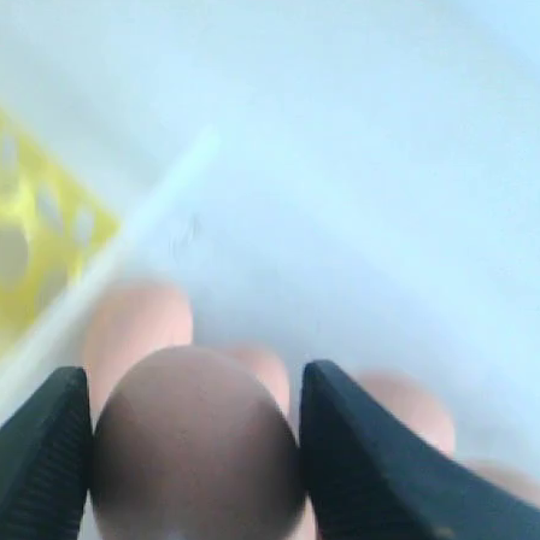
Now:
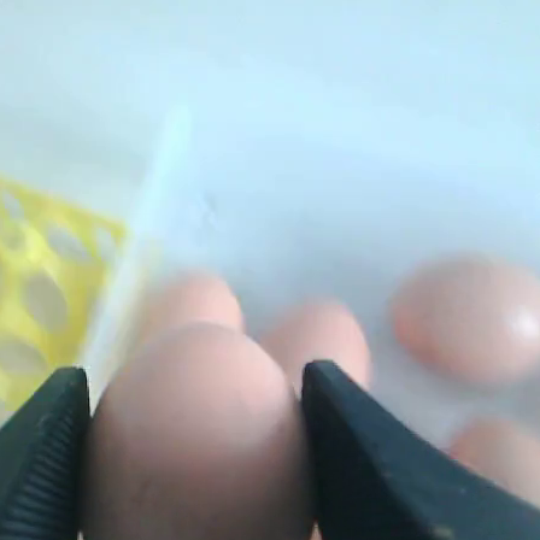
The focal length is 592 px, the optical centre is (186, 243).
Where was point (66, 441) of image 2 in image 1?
on the gripper
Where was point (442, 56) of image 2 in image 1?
[436, 148]
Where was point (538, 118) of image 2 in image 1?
[492, 234]
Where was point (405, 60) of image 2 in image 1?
[405, 139]
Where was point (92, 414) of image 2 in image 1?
on the gripper
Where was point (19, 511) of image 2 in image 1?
on the gripper
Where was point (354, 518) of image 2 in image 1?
on the gripper
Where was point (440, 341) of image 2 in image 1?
hidden
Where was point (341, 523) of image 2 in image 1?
on the gripper
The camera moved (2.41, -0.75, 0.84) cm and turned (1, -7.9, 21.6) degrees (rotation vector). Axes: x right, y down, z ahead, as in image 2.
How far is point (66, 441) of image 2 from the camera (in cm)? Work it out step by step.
Same point in image 1: it moves with the camera, so can't triangulate
Depth ~ 9.9 cm
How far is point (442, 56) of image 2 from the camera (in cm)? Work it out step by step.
Same point in image 1: (436, 148)
Lens distortion: small
With the camera's turn undone = (436, 148) rotated by (-1, 7.9, -21.6) degrees = (480, 46)
Shift in x = 480 - 442 = 38 px
Pixels from centre = 480 - 186 = 294 px
Depth = (focal length * move right - pixels from centre * move ahead) / shift = (592 * 2.41 - 294 * 0.84) / 38 = (1426.72 - 246.96) / 38 = 1179.76 / 38 = 31.0 cm
